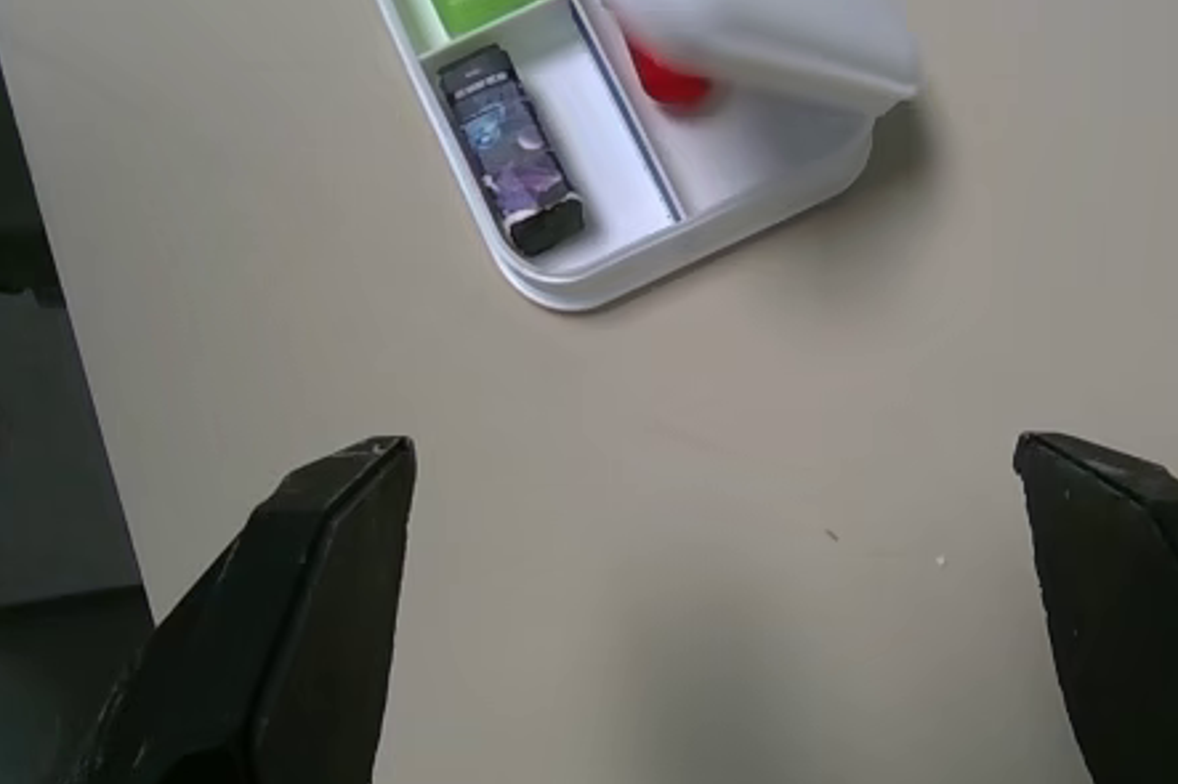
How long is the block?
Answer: 0.045m
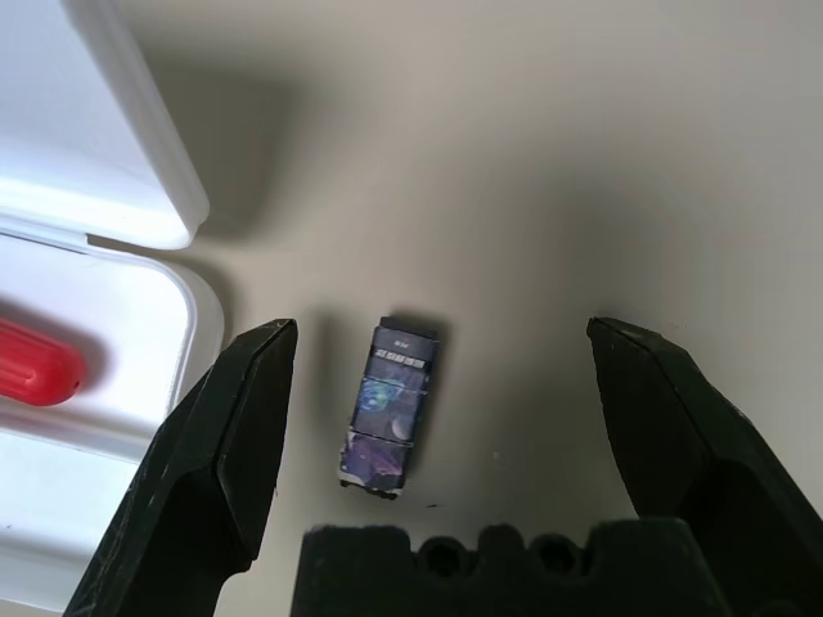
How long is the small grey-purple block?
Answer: 0.040m
